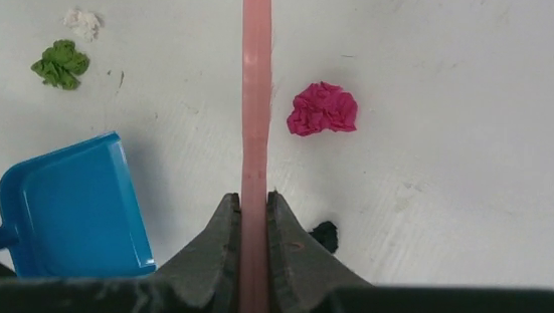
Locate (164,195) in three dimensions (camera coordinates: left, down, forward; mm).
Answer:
(113, 38, 429)

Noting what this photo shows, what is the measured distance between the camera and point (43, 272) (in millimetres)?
379

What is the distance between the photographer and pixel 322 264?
8.6cm

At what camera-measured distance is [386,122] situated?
15.88 inches

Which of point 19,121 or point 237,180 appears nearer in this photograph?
point 237,180

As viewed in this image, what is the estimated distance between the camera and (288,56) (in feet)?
1.380

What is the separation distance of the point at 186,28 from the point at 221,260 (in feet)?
1.283

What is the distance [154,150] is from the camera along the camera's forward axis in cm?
43.4

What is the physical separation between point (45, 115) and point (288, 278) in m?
0.457

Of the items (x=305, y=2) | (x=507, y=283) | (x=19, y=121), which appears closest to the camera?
(x=507, y=283)

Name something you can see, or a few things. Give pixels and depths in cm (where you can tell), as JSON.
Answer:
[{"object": "magenta scrap", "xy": [322, 107], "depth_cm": 38.4}, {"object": "pink brush", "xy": [256, 57]}, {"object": "small black scrap", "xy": [325, 233]}]

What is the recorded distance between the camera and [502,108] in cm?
39.0

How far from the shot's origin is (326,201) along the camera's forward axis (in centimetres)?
40.6

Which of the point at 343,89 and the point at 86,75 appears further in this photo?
the point at 86,75

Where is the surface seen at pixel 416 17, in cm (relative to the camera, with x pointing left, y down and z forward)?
(-12.9, -12.9, 40.6)

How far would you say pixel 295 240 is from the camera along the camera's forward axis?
0.098 meters

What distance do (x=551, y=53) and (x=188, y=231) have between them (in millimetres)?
368
